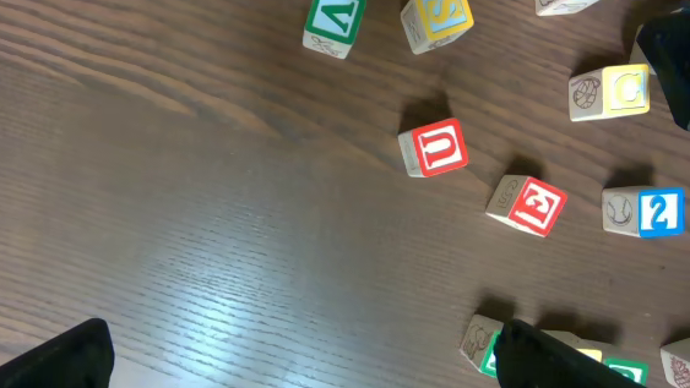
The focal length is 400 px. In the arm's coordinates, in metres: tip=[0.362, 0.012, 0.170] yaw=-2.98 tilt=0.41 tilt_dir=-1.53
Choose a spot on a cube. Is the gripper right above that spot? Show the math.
Cube: at (337, 10)
Going straight down, the gripper lands at: (285, 237)
Error right in the image ≈ 0.029 m
Error up in the image ≈ 0.139 m
Image right, in the arm's axes = (cos(yaw), sin(yaw)) = (cos(-2.98), sin(-2.98)) = (-0.987, -0.161)
Image up, in the arm's axes = (-sin(yaw), cos(yaw)) = (0.161, -0.987)
Move = error right × image right + error up × image up = 0.029 × (-0.987, -0.161) + 0.139 × (0.161, -0.987) = (-0.006, -0.142) m
Goal = tip + move = (0.362, 0.012) + (-0.006, -0.142) = (0.356, -0.130) m
Distance to move = √((-0.006)² + (-0.142)²) = 0.142 m
Lined up (within 0.02 m)? 0.142 ≥ 0.02, so no
